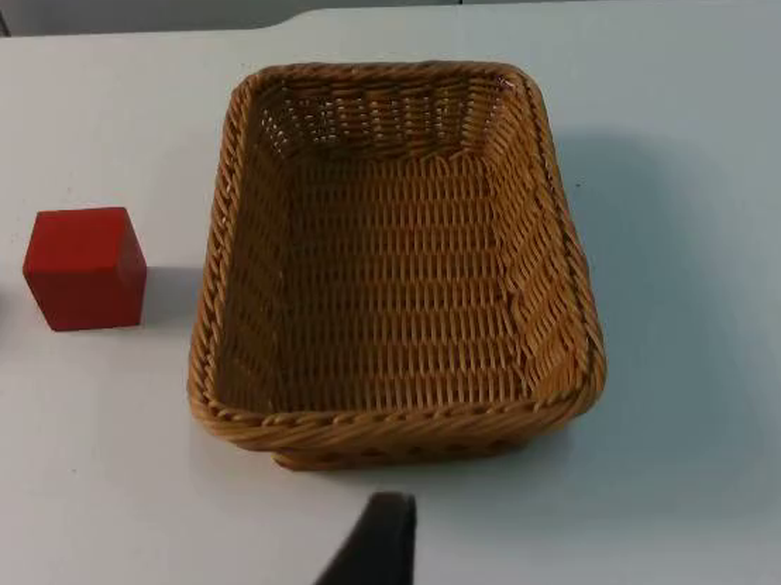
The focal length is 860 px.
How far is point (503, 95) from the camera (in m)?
0.572
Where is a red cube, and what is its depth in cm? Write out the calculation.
Pixel: (83, 265)
Edge pixels: (81, 210), (88, 328)
Apparent span = √((88 - 81)² + (328 - 210)²) = 118 px
True span ≈ 6.8 cm
Depth = focal length × true span / apparent span = 860 × 6.8 / 118 = 49.6 cm
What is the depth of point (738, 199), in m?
0.589
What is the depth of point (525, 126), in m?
0.546
